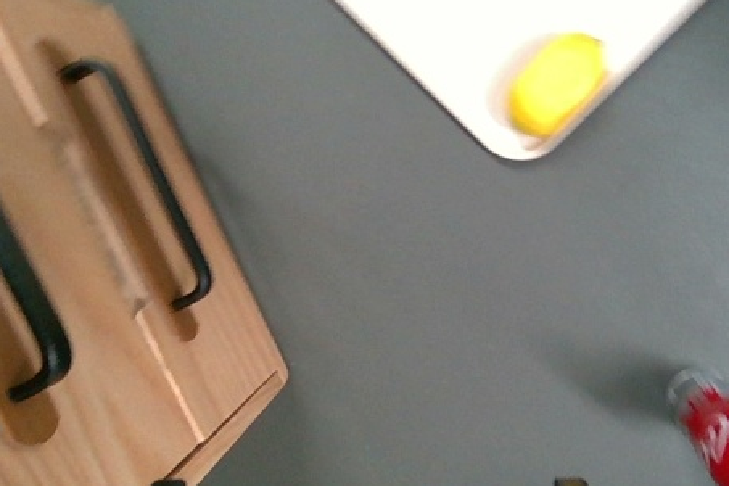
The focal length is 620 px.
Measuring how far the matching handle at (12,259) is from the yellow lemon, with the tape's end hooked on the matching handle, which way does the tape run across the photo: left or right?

right

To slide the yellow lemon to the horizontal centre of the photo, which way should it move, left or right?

left

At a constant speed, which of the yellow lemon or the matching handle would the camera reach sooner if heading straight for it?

the matching handle

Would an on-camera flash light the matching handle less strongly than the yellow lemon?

no

